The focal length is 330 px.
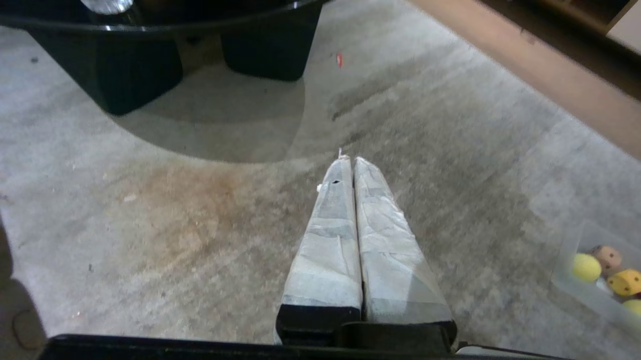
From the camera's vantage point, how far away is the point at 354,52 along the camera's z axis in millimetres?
1135

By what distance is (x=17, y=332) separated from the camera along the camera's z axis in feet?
1.95

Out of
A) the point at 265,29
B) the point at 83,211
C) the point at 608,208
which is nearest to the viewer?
the point at 83,211

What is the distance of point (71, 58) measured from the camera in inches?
26.95

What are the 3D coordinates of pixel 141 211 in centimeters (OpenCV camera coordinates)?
(-41.0, 5.7, 74.2)

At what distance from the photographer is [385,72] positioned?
43.31 inches

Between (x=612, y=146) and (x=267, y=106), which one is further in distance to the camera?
(x=612, y=146)

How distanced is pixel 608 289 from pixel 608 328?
0.329 ft

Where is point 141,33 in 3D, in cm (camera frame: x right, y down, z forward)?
(-23.9, -20.5, 42.9)

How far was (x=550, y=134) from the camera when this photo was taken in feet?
3.40

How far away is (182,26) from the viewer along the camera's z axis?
44.1 centimetres

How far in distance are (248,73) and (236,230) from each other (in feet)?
1.71

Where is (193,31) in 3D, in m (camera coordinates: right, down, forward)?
(-0.178, -0.217, 0.450)

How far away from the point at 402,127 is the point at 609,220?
619 millimetres

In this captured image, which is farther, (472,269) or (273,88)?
(273,88)

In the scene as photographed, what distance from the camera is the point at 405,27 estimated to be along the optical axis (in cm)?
125.8

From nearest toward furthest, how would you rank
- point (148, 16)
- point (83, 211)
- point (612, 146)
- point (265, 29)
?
point (148, 16) < point (83, 211) < point (265, 29) < point (612, 146)

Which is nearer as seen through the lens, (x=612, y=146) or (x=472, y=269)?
(x=472, y=269)

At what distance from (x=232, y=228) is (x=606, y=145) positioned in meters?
1.19

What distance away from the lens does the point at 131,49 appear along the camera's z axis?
0.75 meters

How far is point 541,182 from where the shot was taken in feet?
3.04

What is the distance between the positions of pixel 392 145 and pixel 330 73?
13.14 inches

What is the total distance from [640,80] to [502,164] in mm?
857
